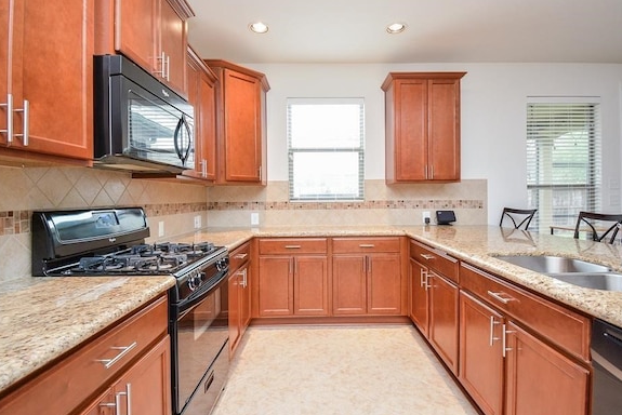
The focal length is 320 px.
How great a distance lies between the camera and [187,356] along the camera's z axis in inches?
57.7

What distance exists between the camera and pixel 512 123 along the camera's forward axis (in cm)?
350

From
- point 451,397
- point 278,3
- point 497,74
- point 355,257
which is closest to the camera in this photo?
point 451,397

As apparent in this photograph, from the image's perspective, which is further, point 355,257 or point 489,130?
point 489,130

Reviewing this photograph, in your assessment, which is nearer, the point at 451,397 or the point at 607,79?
the point at 451,397

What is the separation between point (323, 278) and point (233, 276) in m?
0.95

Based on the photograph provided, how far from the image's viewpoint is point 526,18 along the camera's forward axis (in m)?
2.63

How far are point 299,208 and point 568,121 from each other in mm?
3276

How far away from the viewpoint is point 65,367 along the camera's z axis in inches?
31.5

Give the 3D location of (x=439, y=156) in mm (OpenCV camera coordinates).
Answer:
(1330, -530, 3189)

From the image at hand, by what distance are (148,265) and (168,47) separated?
1.22 metres

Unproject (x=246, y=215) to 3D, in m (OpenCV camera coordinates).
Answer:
(-0.72, 0.09, 3.55)

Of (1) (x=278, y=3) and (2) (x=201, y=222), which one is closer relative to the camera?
(1) (x=278, y=3)

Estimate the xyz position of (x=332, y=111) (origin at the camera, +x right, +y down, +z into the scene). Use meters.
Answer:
(0.25, -1.09, 3.56)

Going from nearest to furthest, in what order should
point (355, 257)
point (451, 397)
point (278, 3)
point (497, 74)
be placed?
point (451, 397), point (278, 3), point (355, 257), point (497, 74)

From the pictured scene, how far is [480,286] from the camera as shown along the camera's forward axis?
1628 mm

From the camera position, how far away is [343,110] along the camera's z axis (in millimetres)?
3558

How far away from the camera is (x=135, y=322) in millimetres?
1096

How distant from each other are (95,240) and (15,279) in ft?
1.18

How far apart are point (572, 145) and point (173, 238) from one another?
4378mm

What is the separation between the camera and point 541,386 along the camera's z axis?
117cm

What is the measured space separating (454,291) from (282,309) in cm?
159

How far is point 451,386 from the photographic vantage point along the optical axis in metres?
2.04
